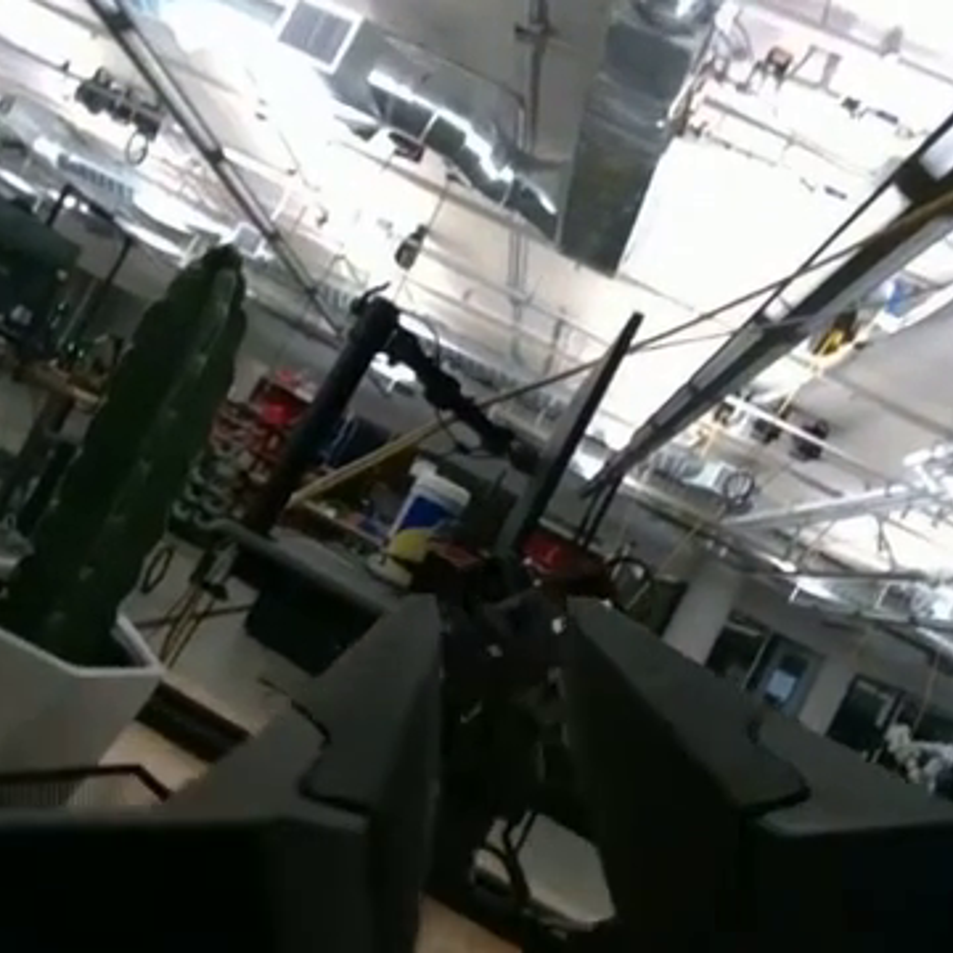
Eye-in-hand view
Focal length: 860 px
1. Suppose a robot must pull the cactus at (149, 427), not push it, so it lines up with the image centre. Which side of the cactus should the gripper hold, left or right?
Right.
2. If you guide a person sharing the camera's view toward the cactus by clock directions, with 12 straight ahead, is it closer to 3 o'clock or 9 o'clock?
9 o'clock.
